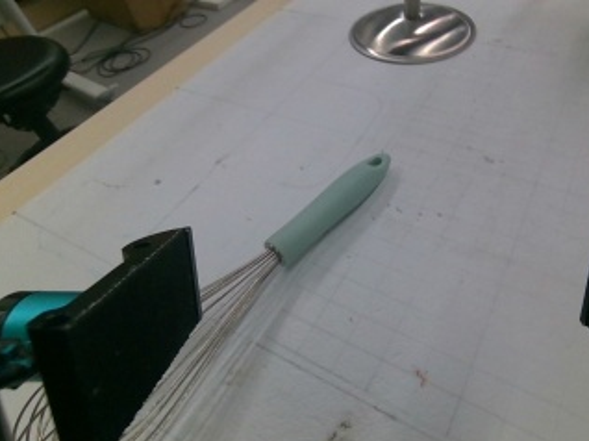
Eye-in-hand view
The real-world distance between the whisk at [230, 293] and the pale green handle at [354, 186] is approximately 11.6 cm.
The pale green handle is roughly 2.3 cm across.
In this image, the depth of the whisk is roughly 27.2 cm.
